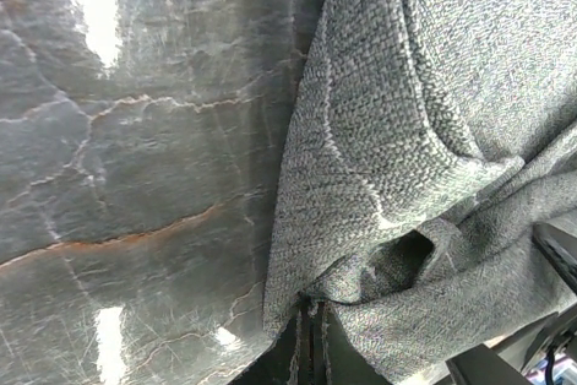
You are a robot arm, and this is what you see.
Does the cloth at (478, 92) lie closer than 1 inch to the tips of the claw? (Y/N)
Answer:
N
